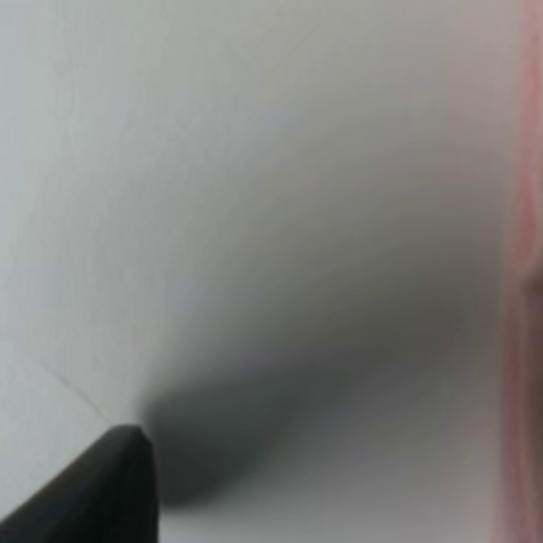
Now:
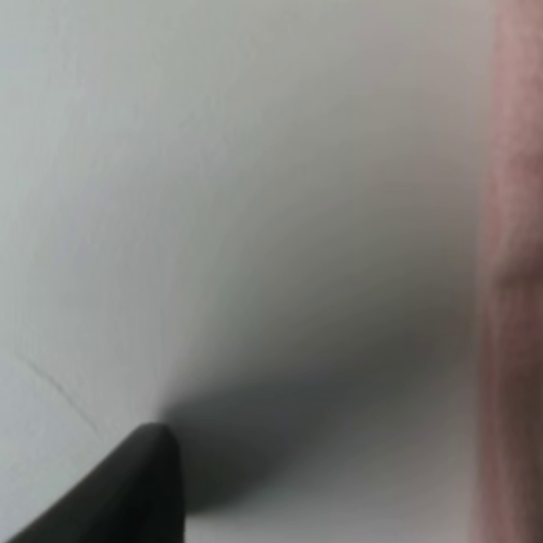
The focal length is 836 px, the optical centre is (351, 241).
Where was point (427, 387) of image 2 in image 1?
[467, 393]
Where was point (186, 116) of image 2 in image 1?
[228, 126]
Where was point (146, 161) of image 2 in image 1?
[188, 171]
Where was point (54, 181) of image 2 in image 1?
[98, 191]
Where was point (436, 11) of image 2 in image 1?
[474, 18]
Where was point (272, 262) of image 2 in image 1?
[312, 269]
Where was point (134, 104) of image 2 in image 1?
[176, 114]
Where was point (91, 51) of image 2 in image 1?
[135, 63]
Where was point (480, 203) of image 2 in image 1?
[519, 208]
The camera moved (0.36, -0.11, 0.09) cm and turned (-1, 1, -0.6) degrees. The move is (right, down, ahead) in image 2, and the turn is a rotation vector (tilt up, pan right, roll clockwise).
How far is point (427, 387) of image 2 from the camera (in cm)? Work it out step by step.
Match in image 1: (467, 393)
Lens distortion: small
Without the rotation = (467, 393) rotated by (1, -1, 0.6) degrees = (450, 379)
Parallax in x = 450 - 427 = 23 px
Pixels from centre = 450 - 351 = 99 px
Depth = (focal length · move right - pixels from centre · move ahead) / parallax = (836 · 0.36 - 99 · 0.09) / 23 = (300.96 - 8.91) / 23 = 292.05 / 23 = 12.7 cm
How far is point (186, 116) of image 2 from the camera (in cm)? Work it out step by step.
Match in image 1: (228, 126)
Lens distortion: small
Without the rotation = (228, 126) rotated by (1, -1, 0.6) degrees = (214, 109)
Parallax in x = 214 - 186 = 28 px
Pixels from centre = 214 - 351 = -137 px
Depth = (focal length · move right - pixels from centre · move ahead) / parallax = (836 · 0.36 - (-137) · 0.09) / 28 = (300.96 - (-12.33)) / 28 = 313.29 / 28 = 11.2 cm
